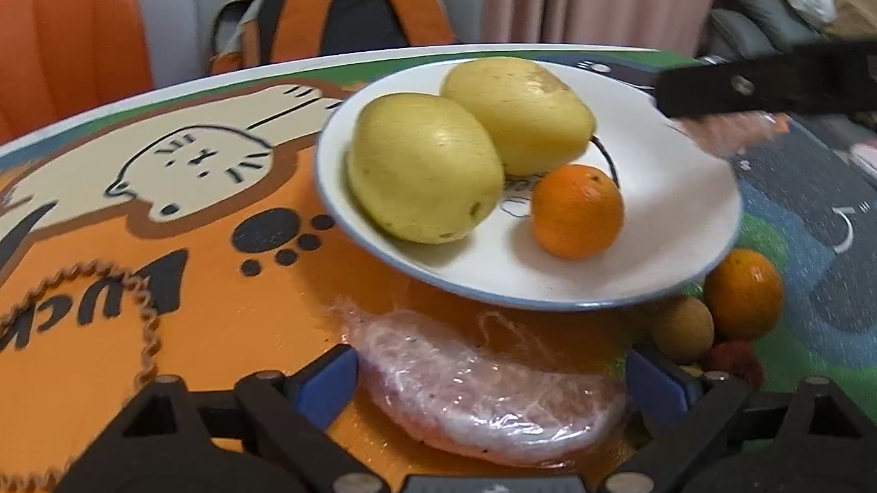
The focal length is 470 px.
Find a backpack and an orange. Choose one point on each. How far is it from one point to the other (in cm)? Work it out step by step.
Backpack: pixel (319, 5), depth: about 55.4 cm
Orange: pixel (577, 208), depth: about 18.6 cm
Offset in the image plane: about 41.6 cm
Depth offset = 55.4 - 18.6 = 36.8 cm
Distance = sqrt(offset in the image plane^2 + depth offset^2) = sqrt(41.6^2 + 36.8^2) = 55.5 cm
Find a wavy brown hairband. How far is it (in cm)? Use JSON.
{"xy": [132, 284], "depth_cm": 17.3}
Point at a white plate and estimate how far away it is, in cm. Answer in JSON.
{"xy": [680, 193], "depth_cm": 22.9}
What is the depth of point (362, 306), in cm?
18.5
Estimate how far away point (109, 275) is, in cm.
17.6
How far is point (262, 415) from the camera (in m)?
0.075
